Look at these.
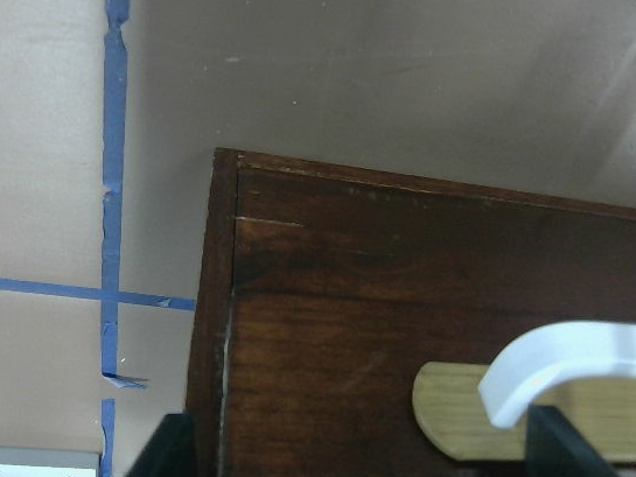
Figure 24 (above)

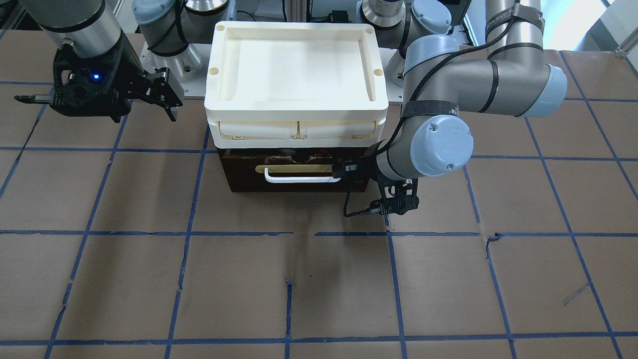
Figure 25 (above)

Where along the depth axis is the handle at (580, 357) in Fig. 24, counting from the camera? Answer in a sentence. The range from the camera to the handle at (580, 357) in Fig. 24 is 6.6 inches.
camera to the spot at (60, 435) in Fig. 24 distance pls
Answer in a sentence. The distance between the lens and the spot at (60, 435) in Fig. 24 is 14.9 inches.
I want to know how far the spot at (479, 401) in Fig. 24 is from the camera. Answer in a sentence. The estimated depth of the spot at (479, 401) in Fig. 24 from the camera is 7.4 inches.
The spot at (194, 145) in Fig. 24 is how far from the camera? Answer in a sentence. Measured from the camera, the spot at (194, 145) in Fig. 24 is 10.7 inches away.
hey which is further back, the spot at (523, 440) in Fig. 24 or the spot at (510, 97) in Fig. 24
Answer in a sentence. Of the spot at (523, 440) in Fig. 24 and the spot at (510, 97) in Fig. 24, the one farther from the camera is the spot at (510, 97) in Fig. 24.
